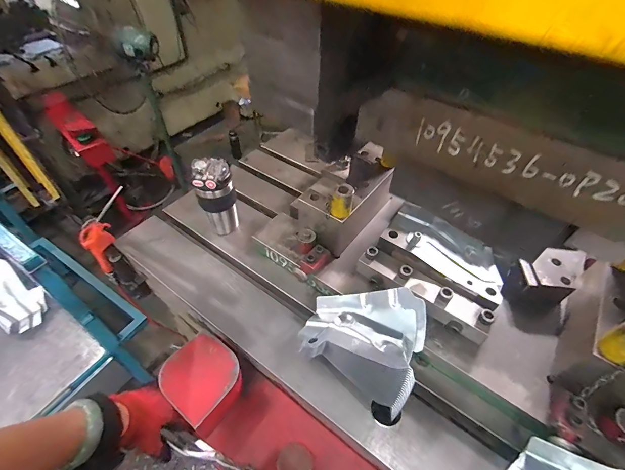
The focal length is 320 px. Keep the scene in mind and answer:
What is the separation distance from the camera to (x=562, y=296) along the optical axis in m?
0.584

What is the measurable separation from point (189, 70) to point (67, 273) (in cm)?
156.3

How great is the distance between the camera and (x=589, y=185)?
1.031 feet

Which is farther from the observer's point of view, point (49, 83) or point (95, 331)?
point (49, 83)

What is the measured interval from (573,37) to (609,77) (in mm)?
203

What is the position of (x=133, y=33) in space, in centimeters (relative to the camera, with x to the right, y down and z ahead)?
(-73.7, -82.6, 131.0)

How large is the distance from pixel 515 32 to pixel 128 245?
0.795 meters

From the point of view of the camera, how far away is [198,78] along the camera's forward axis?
214.2 cm

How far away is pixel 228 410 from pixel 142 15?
185.7 centimetres

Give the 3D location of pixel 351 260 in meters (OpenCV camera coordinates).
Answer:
(0.083, 0.053, 0.676)

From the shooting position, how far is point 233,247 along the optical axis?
0.747 metres

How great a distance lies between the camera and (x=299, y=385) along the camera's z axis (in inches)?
22.13

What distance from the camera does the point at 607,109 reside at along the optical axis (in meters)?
0.280

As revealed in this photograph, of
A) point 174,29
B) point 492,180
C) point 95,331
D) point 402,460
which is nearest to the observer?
point 492,180

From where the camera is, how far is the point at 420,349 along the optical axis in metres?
0.555

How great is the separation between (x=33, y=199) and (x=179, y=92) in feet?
5.635

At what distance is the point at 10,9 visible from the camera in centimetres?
130.9

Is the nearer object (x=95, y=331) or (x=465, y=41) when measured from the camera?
(x=465, y=41)

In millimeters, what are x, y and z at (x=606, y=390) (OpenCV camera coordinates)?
(459, 243, 498)

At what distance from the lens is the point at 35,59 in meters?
1.330

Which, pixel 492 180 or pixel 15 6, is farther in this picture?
pixel 15 6

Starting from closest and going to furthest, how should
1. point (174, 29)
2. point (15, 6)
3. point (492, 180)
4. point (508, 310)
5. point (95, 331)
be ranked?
point (492, 180)
point (508, 310)
point (95, 331)
point (15, 6)
point (174, 29)

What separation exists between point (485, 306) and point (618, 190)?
12.09 inches
